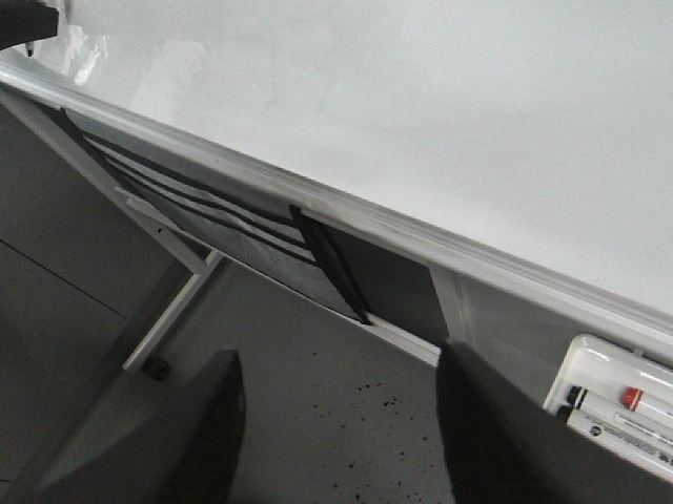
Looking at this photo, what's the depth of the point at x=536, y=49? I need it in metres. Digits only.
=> 0.215
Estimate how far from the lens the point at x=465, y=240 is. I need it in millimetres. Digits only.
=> 267
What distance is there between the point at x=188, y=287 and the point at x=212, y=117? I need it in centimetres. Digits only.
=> 96.8
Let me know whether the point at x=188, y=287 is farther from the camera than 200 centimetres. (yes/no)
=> no
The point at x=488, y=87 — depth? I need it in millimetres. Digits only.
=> 233
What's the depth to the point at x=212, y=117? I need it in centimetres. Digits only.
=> 35.1
